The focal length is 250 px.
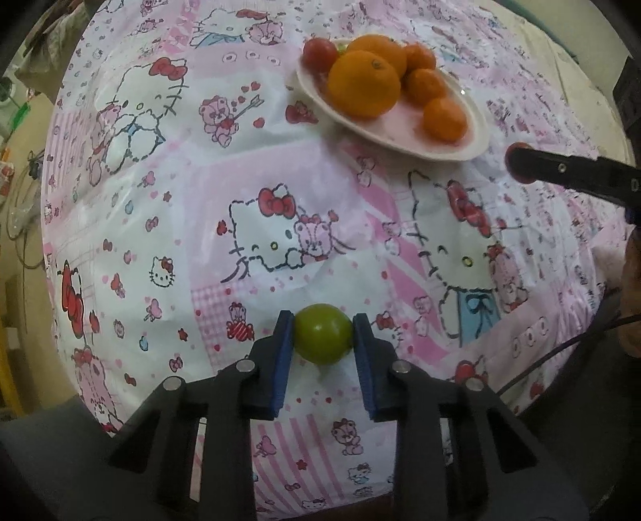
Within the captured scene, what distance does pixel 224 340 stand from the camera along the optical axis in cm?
12.2

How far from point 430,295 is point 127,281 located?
0.633ft

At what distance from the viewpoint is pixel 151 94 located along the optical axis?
0.453 feet

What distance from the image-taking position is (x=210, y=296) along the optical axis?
0.123 meters

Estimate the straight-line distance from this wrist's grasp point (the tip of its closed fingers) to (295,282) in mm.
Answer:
27

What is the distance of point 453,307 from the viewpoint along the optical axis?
0.516ft

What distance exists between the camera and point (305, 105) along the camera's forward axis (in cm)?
17.5

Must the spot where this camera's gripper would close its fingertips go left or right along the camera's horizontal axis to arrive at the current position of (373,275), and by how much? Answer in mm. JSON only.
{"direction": "right", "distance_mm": 32}

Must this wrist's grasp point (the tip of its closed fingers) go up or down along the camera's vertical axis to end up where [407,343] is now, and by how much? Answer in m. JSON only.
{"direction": "down", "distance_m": 0.019}

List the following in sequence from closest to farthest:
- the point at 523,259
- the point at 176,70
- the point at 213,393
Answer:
the point at 213,393 → the point at 176,70 → the point at 523,259

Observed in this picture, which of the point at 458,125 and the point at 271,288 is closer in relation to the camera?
the point at 271,288

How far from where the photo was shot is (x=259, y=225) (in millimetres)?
141

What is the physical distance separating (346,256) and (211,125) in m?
0.138

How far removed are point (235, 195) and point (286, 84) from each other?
11.8 cm

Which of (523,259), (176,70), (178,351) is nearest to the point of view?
(178,351)

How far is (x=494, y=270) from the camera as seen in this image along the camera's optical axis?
17.4 cm

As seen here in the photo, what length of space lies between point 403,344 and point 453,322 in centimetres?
4.5

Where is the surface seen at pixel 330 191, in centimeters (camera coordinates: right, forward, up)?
(0.6, 16.3, 4.4)

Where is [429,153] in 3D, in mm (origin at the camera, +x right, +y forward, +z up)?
(77, 154, 74)

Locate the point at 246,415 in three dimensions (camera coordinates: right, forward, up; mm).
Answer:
(-23, 62, -49)

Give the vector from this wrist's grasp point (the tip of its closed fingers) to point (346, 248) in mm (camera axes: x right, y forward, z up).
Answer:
(16, 23, 40)

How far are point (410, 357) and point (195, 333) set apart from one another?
127 mm

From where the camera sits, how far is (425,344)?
0.143 m

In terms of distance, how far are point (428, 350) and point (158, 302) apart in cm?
16.6

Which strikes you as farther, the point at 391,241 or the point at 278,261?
the point at 391,241

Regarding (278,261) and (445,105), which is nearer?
(278,261)

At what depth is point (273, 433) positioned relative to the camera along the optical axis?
4.43 inches
